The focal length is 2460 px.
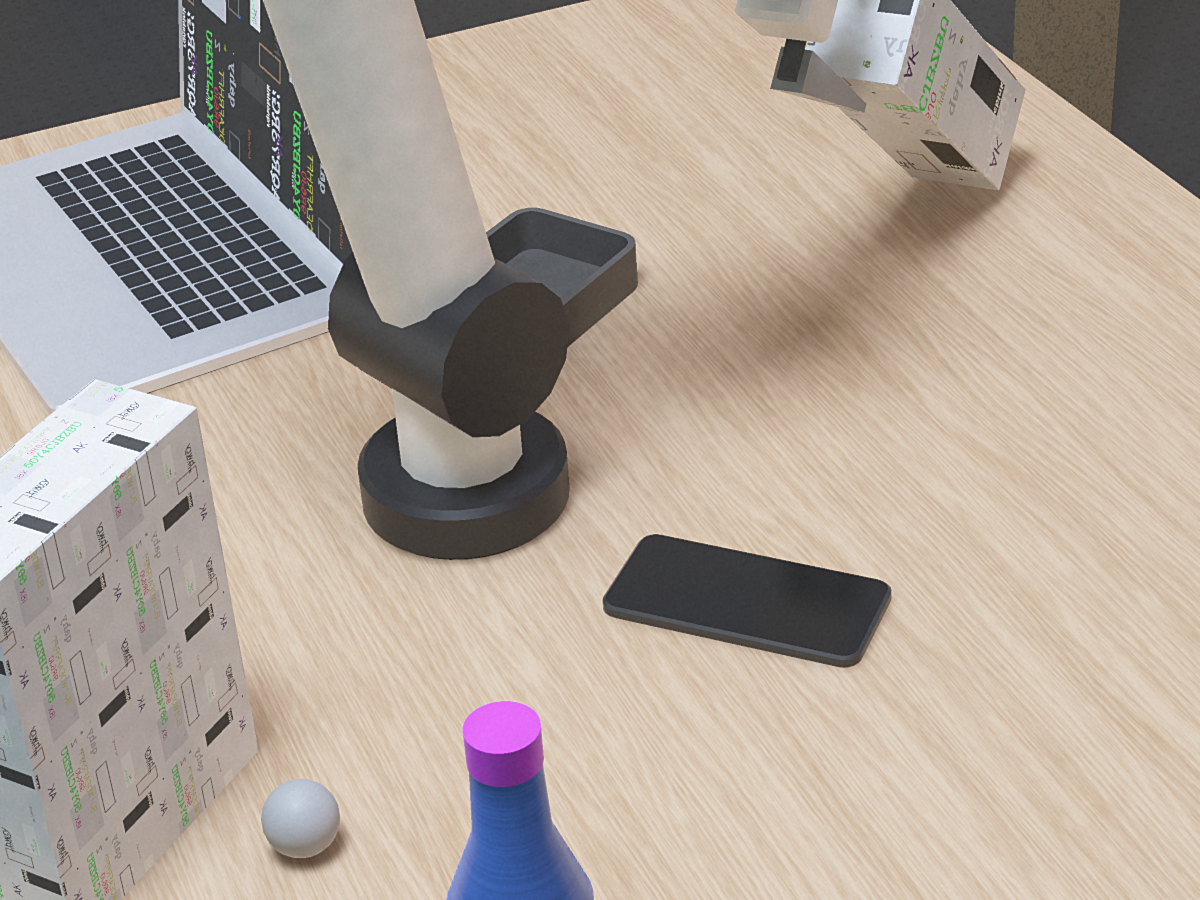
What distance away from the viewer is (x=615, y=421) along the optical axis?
1511mm

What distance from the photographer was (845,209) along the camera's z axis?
1707mm

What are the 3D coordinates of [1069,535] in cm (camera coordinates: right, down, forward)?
(26.5, 4.8, 139.3)

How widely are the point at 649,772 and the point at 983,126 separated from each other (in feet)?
1.944

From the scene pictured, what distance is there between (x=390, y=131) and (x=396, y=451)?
24.8 centimetres

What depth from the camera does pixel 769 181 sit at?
5.725 ft

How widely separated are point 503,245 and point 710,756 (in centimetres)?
50.9

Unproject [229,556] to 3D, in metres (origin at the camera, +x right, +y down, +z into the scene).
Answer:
(-0.214, 0.061, 1.420)

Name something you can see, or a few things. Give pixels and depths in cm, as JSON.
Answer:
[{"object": "laptop", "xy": [174, 228], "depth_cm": 171.2}, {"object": "box", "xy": [926, 88], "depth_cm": 154.5}]

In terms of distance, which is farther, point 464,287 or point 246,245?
point 246,245

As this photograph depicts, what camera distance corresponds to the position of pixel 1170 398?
4.915ft

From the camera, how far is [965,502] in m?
1.423

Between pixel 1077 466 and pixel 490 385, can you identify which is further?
pixel 1077 466

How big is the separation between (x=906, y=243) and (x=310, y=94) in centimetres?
55.3

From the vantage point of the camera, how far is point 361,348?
4.495 ft

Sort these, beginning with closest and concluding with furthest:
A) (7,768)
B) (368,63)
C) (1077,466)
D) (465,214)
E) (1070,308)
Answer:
1. (7,768)
2. (368,63)
3. (465,214)
4. (1077,466)
5. (1070,308)

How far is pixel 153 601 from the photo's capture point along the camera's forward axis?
3.812 ft

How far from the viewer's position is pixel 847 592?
1.349 m
